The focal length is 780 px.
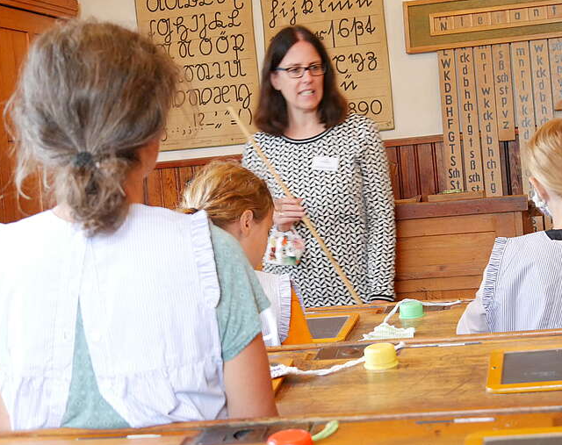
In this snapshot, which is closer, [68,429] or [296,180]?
[68,429]

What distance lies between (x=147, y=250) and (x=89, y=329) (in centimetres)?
13

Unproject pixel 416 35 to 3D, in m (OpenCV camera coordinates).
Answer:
(0.80, -1.11, 4.62)

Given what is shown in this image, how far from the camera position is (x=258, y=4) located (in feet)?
16.1

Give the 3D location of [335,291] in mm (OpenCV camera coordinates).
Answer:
(198, 250, 2817)

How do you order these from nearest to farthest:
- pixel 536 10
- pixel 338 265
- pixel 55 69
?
1. pixel 55 69
2. pixel 338 265
3. pixel 536 10

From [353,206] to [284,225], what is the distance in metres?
0.26

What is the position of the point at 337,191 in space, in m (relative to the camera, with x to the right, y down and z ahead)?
(0.20, -0.11, 2.79)

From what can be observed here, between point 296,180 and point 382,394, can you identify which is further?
point 296,180

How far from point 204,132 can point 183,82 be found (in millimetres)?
3840

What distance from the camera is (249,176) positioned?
2101mm

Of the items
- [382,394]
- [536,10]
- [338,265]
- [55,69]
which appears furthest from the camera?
[536,10]

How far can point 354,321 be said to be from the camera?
6.72ft

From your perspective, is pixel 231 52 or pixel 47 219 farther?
pixel 231 52

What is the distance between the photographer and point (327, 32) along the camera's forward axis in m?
4.76

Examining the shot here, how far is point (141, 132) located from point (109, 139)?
0.05 m

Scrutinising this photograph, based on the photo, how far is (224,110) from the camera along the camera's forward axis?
498 cm

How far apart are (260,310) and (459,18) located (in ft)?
12.5

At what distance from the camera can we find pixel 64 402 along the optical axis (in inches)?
43.2

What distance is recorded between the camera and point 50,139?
104 cm

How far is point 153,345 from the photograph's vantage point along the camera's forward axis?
106 centimetres

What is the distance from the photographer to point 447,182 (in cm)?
466

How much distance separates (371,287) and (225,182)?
976mm
